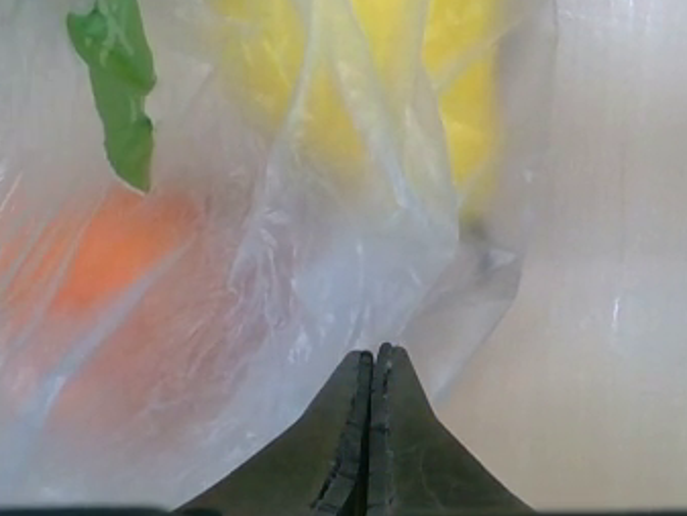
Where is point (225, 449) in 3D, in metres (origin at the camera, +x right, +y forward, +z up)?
(-0.037, 0.257, -0.060)

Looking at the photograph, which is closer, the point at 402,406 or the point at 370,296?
the point at 402,406

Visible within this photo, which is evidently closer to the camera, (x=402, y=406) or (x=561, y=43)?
(x=402, y=406)

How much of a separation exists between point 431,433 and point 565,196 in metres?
0.164

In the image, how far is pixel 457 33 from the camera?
0.205 m

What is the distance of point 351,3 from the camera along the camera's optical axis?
0.642 feet

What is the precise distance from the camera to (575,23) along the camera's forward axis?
23.8cm

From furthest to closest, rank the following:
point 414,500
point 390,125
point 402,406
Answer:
point 390,125 > point 402,406 > point 414,500

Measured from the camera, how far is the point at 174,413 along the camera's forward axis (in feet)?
0.854

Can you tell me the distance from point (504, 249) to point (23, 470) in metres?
0.173

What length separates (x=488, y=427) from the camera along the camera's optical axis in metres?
0.269

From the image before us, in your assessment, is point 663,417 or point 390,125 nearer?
point 390,125

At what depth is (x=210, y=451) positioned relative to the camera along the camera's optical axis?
25.9cm

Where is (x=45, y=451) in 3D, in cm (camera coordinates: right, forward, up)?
(-9.7, 27.1, -6.4)

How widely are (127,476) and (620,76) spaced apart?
0.662 ft

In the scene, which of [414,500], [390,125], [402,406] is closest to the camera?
[414,500]

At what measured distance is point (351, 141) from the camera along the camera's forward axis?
0.202 meters

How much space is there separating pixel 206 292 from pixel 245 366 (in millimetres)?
25

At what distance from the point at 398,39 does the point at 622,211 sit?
0.324ft

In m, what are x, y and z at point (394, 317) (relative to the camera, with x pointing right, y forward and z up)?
(0.014, 0.214, -0.016)

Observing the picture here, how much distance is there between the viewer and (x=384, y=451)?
9.6 centimetres

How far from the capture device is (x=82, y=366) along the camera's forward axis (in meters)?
0.262

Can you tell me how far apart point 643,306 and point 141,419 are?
0.165 meters
